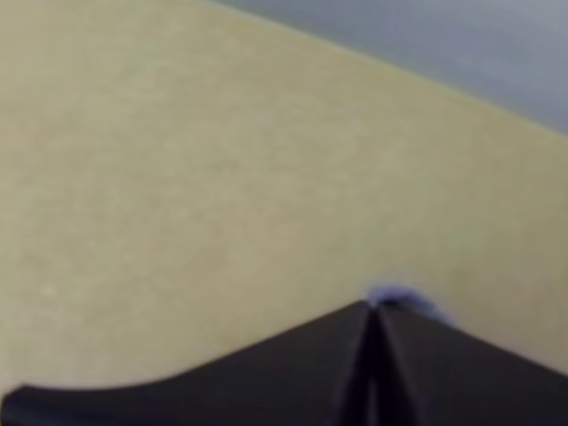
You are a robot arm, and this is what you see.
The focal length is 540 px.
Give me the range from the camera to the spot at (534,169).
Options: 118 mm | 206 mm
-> 206 mm
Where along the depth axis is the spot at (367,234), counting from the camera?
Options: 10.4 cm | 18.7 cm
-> 18.7 cm
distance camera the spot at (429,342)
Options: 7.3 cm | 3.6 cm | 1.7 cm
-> 7.3 cm
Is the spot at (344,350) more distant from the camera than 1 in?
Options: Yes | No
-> Yes
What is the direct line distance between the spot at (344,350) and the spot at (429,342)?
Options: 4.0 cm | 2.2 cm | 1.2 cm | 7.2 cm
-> 1.2 cm
